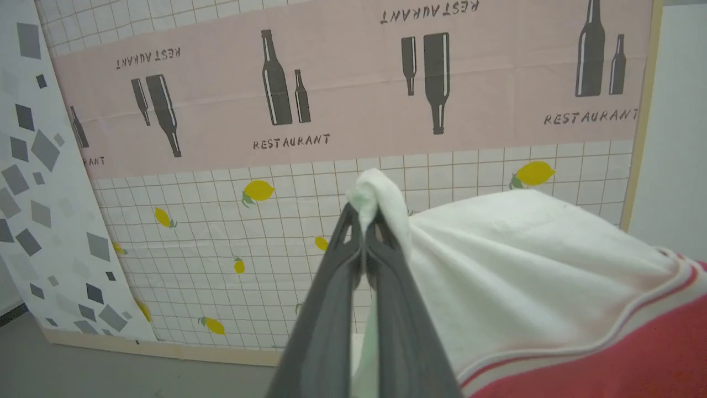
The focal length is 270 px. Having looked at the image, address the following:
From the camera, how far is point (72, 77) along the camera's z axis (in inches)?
23.39

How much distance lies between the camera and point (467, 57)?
489mm

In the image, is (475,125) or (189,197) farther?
(189,197)

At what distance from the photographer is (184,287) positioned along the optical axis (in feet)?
2.44

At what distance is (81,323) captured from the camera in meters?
0.89

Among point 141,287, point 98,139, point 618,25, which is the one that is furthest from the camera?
point 141,287

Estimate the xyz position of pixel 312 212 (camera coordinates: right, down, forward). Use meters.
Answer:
(-0.090, 0.056, 0.619)

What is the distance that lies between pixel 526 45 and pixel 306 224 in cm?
56.4

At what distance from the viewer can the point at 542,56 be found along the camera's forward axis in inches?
18.63

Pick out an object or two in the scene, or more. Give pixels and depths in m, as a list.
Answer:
- printed panel (331, 82): 0.531 m

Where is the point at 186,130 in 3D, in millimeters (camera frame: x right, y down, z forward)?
(-373, -130, 598)

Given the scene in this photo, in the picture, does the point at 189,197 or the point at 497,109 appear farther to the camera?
the point at 189,197

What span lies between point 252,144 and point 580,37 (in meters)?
0.66

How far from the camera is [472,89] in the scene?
1.652 feet

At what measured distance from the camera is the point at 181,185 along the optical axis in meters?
0.64

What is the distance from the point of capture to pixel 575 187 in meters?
0.53

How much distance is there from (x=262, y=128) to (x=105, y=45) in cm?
39.5

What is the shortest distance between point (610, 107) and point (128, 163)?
1.05 meters
